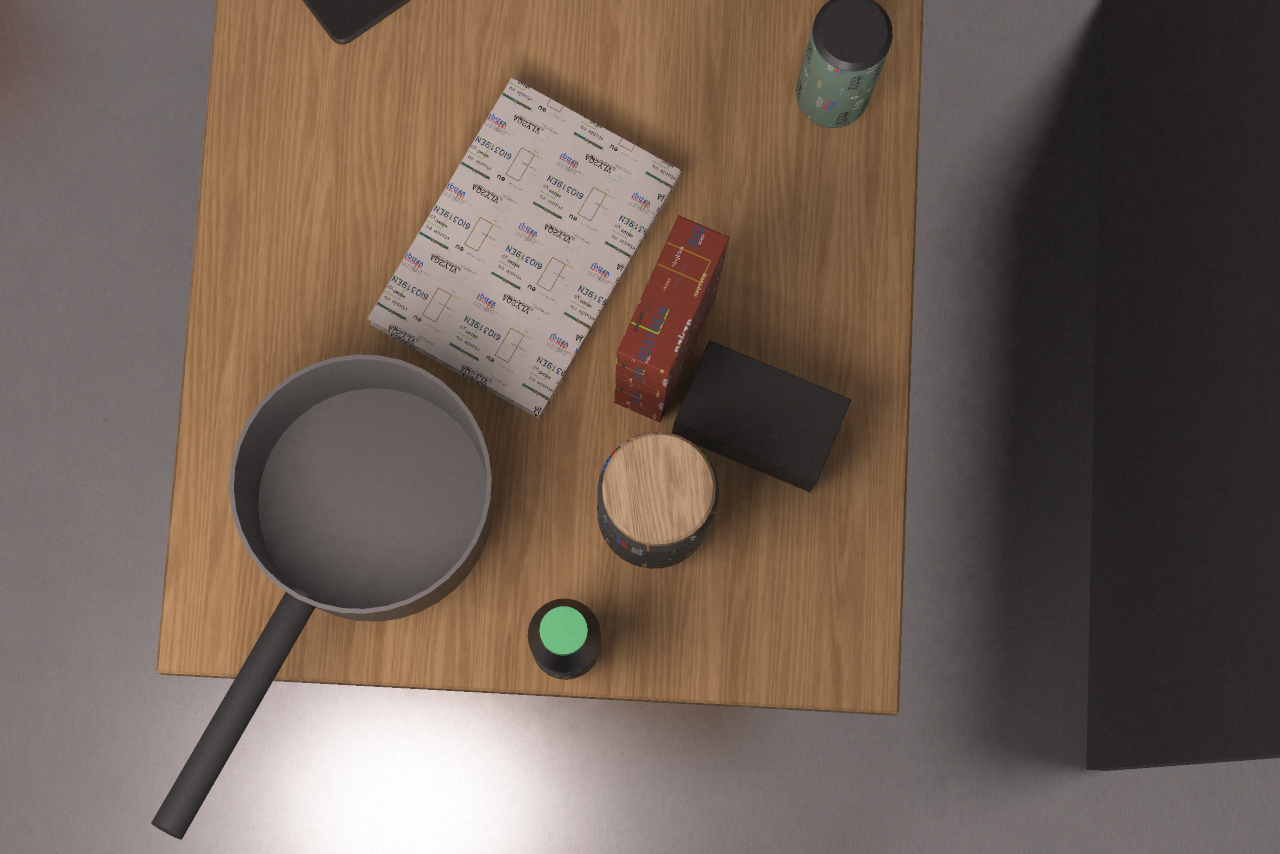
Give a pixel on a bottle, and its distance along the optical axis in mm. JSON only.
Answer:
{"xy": [564, 638], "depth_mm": 1414}

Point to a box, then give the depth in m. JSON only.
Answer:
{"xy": [760, 416], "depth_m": 1.520}

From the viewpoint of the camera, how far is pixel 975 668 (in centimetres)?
226.1

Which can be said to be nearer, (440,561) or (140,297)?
(440,561)

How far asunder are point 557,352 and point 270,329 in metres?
0.203

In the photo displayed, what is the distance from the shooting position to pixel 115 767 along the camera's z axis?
2.227 metres

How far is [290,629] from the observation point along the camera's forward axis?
4.740 feet

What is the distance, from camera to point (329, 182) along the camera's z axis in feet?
5.231

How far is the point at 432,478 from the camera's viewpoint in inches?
61.28

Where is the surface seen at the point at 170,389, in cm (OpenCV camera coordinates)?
(-47.7, -3.8, 229.2)

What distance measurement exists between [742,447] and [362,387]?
0.878ft

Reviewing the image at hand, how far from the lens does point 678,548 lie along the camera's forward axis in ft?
4.753

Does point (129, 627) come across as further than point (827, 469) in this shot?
Yes

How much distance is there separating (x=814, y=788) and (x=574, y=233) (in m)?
0.857

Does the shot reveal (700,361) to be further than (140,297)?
No

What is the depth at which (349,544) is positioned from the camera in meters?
1.548

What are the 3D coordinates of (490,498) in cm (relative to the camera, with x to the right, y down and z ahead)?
(-9.7, 4.6, 146.3)

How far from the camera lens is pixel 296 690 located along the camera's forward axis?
2244 millimetres

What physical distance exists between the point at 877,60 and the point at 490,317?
318mm
